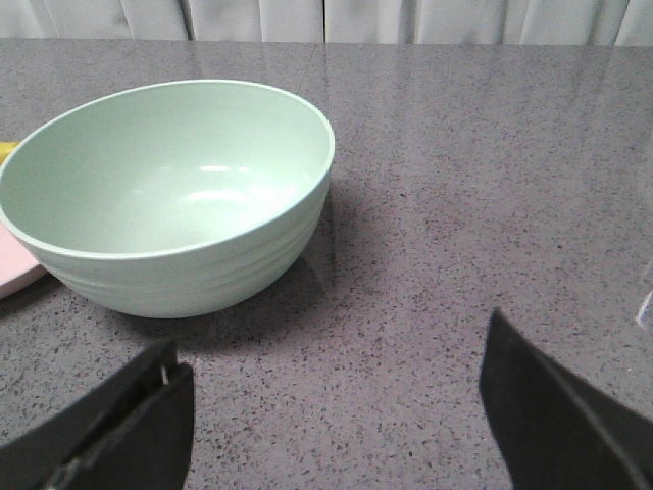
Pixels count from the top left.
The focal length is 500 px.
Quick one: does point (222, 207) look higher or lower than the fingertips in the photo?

Higher.

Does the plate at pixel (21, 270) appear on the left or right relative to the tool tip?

left

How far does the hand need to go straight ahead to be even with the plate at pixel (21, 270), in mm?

198

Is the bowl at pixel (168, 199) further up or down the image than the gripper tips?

Up.

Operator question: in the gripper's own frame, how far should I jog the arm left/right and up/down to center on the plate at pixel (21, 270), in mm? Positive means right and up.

(-199, -66)

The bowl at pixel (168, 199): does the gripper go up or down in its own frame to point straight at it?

down

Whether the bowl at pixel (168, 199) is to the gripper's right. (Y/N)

N.

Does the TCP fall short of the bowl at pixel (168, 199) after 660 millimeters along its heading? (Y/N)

N.

